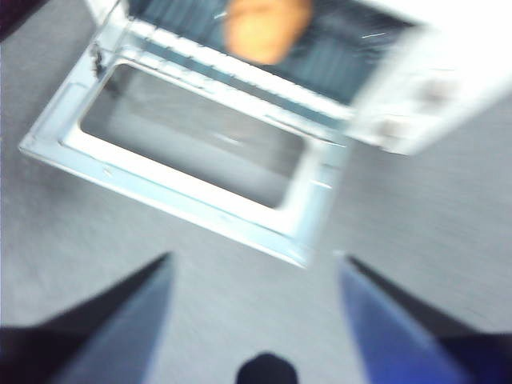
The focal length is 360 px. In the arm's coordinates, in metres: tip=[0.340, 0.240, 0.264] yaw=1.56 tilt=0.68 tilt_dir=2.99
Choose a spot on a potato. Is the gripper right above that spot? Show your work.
Potato: pixel (262, 28)
Going straight down, the gripper lands at: (232, 288)
Error right in the image ≈ 0.010 m
Error up in the image ≈ 0.195 m
Image right, in the arm's axes = (cos(yaw), sin(yaw)) = (cos(1.56), sin(1.56)) = (0.011, 1.000)
Image up, in the arm's axes = (-sin(yaw), cos(yaw)) = (-1.000, 0.011)
Move = error right × image right + error up × image up = 0.010 × (0.011, 1.000) + 0.195 × (-1.000, 0.011) = (-0.195, 0.012) m
New position = tip + move = (0.340, 0.240) + (-0.195, 0.012) = (0.145, 0.252) m
Length of the move = √((-0.195)² + 0.012²) = 0.195 m
Lined up (within 0.02 m)? 0.195 ≥ 0.02, so no
